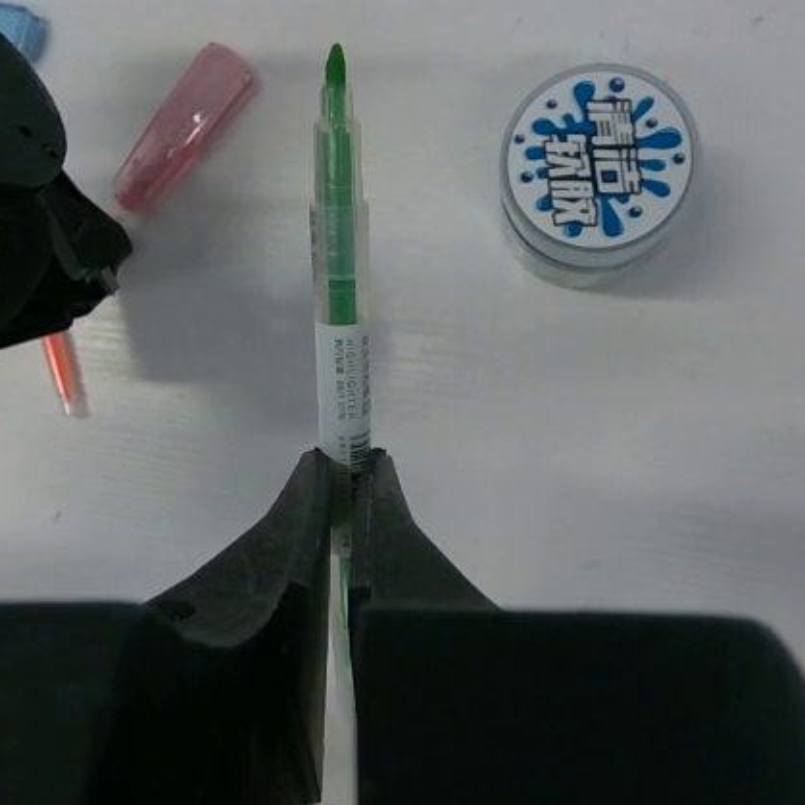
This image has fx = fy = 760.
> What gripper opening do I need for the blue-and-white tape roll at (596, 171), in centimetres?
About 6.1 cm.
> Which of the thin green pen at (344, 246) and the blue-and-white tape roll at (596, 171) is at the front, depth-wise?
The thin green pen.
